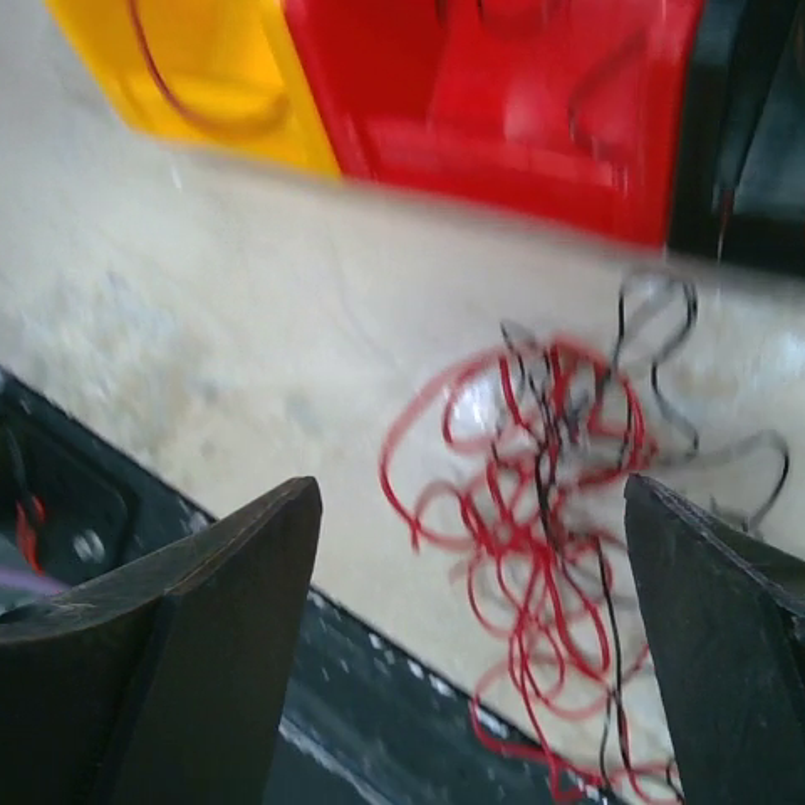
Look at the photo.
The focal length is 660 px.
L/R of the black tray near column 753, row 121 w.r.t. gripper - right
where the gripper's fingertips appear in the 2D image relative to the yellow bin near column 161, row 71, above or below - below
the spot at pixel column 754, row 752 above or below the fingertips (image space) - below
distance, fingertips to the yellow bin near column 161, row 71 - 0.232 metres
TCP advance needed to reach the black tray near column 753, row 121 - 0.081 metres
